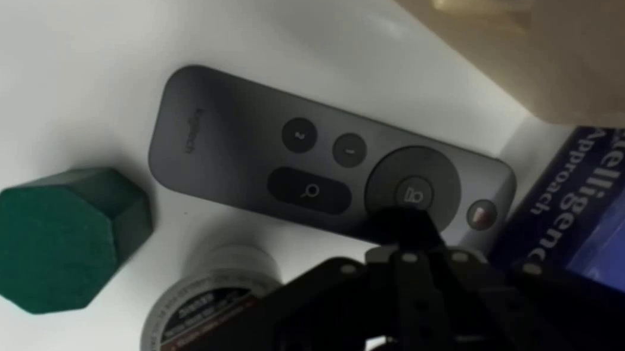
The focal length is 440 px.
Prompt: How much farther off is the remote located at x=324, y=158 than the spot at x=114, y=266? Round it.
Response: 4 cm

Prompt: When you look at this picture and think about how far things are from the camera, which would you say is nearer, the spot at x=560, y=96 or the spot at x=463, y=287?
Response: the spot at x=463, y=287

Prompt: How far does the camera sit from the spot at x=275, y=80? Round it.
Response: 17 cm

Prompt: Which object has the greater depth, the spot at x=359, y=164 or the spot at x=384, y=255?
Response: the spot at x=359, y=164

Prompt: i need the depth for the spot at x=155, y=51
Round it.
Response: 16 cm

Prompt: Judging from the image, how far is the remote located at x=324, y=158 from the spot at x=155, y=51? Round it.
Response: 7 cm

